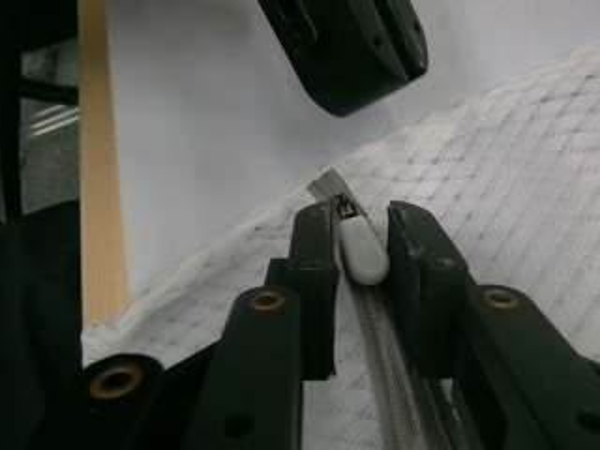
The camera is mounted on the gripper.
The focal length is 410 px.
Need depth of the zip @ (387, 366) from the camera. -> ~0.086 meters
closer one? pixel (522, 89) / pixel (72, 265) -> Pixel (522, 89)
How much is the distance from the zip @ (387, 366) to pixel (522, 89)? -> ~0.097 meters
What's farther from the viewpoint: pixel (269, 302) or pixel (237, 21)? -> Pixel (237, 21)
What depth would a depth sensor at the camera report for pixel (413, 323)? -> ~0.073 meters
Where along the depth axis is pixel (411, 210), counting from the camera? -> ~0.089 meters
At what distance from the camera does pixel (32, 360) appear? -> ~0.174 meters
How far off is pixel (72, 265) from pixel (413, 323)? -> ~0.172 meters
